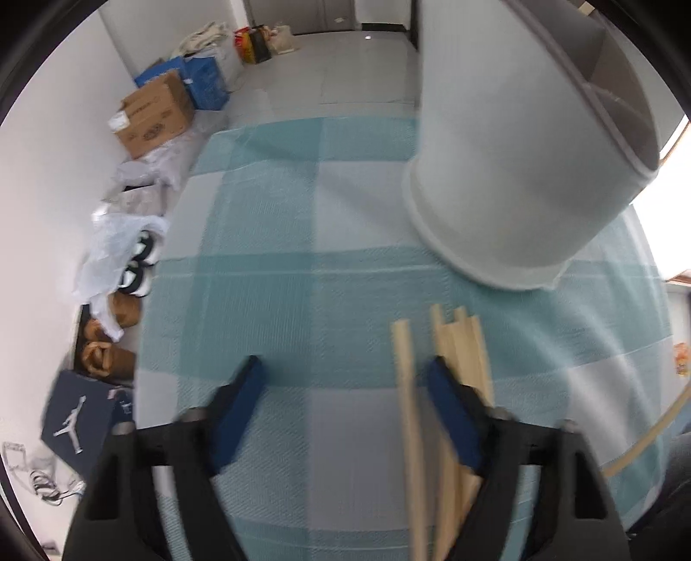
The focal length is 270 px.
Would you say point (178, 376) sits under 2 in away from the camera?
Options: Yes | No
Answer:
No
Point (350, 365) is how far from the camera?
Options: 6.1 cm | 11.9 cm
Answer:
11.9 cm
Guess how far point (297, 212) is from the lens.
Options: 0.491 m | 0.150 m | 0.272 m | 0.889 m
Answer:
0.150 m
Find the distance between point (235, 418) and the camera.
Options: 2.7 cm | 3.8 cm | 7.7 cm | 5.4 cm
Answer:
7.7 cm
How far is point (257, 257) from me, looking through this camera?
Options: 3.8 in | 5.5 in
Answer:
5.5 in
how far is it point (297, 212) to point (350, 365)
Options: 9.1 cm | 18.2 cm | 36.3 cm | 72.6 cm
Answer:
9.1 cm
